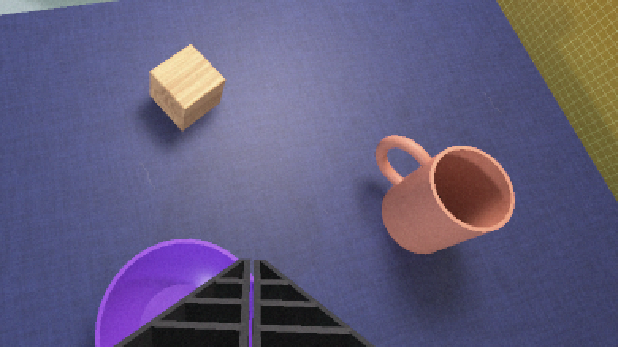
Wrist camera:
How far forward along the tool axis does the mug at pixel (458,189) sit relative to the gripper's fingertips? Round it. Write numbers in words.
Ten inches
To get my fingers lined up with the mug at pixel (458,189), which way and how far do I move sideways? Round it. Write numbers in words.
Right by seven inches
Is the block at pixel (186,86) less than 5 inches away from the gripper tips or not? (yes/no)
No
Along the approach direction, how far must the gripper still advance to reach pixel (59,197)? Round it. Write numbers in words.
Nine inches
